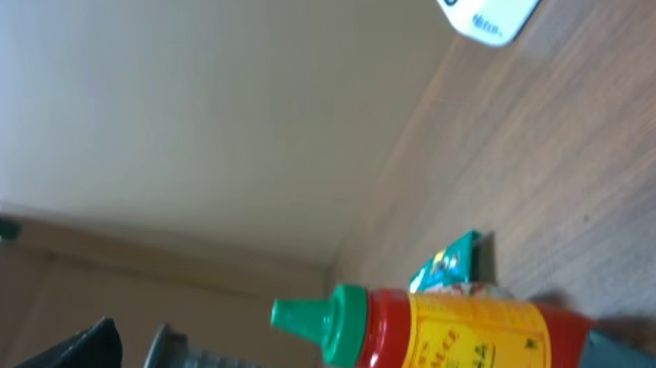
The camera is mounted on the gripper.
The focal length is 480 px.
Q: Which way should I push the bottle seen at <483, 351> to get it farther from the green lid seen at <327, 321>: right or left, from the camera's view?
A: right
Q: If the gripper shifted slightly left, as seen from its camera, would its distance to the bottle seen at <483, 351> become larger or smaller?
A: larger
